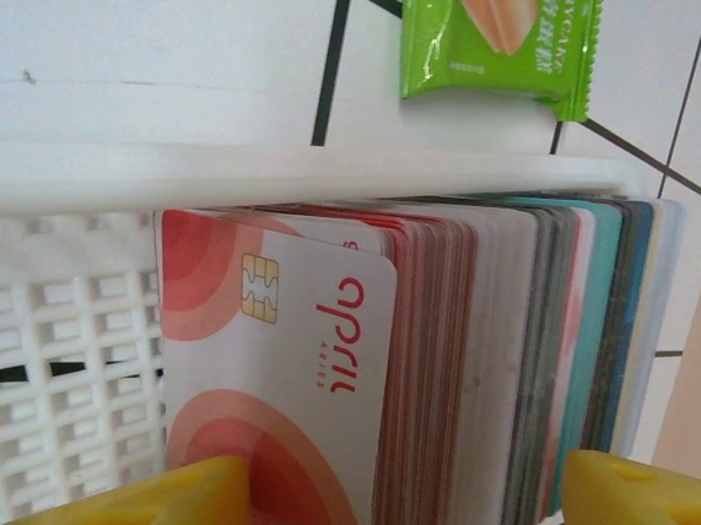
Would the credit cards at (405, 368) need a longer hook than the green snack packet at (497, 43) to pull it in to the camera? no
With sorted(objs, key=lambda o: -o.x), would the white tray at (73, 342) appear before or after a detection at the image's centre column? after
From which side should air be blown at the white tray at (73, 342) to move it away from the photo's middle, left or right? right
Is the green snack packet at (497, 43) closer to the image's left edge than to its right edge? no
In a depth map from this camera where larger values mean farther, would the green snack packet at (497, 43) have a larger value than the credit cards at (405, 368)? yes
